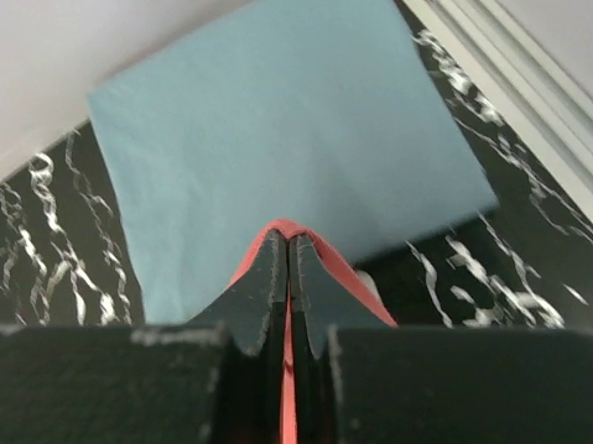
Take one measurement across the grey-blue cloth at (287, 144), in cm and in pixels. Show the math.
Real span ≈ 25.6 cm
Opposite edges: (124, 226), (426, 75)
Span in pixels = √((426 - 124)² + (226 - 75)²) = 338 px
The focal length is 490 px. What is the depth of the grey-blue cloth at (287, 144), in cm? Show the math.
Depth = focal length · real span / span in pixels = 490 · 25.6 / 338 = 37.1 cm
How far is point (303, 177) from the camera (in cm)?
34.5
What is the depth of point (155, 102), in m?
0.395
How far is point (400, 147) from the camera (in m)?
0.332
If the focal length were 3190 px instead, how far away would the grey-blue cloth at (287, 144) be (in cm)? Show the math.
Depth = focal length · real span / span in pixels = 3190 · 25.6 / 338 = 241.6 cm
